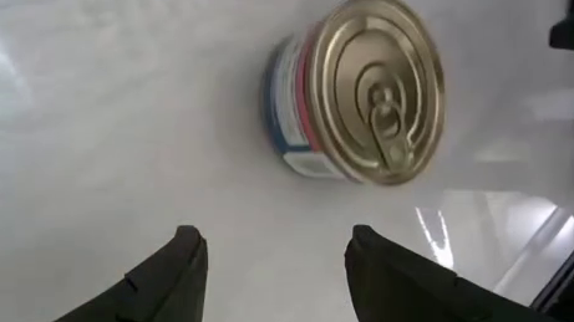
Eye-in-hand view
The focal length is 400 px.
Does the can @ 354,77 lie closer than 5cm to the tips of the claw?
No.
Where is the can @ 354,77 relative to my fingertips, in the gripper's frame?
Right by 3.7cm, up by 3.7cm, forward by 7.3cm.
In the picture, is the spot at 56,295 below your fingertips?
Yes.
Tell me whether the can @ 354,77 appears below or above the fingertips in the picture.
Above.
